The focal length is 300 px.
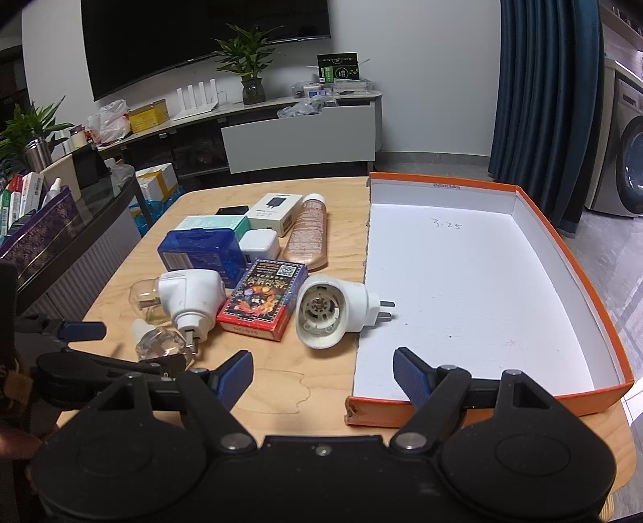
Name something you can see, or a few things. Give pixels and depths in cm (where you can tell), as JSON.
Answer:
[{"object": "white plug-in", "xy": [334, 316], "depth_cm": 23.0}, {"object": "orange tray", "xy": [583, 282]}]

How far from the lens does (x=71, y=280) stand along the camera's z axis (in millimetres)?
392

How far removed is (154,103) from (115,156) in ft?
1.103

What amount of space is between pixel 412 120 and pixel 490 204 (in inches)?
51.63

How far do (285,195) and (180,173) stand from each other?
112.6 centimetres

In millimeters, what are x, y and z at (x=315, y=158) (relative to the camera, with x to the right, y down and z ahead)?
(-31, -493, 1128)

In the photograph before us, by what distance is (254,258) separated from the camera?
0.320 metres

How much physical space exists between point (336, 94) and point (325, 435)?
1262 mm

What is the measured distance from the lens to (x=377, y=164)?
1.564 metres

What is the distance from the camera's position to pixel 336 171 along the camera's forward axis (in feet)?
4.741

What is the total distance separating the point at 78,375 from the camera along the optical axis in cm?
11.5

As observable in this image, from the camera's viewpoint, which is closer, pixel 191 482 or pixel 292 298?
pixel 191 482

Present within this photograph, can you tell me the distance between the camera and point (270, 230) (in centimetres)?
34.0

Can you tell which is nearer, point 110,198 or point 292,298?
point 292,298

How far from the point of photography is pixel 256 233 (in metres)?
0.338

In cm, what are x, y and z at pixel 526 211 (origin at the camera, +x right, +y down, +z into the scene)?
(28.0, -9.8, 33.6)

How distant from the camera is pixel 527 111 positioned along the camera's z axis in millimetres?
941

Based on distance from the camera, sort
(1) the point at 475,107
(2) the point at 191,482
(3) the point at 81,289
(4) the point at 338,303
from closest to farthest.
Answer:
(2) the point at 191,482, (4) the point at 338,303, (3) the point at 81,289, (1) the point at 475,107
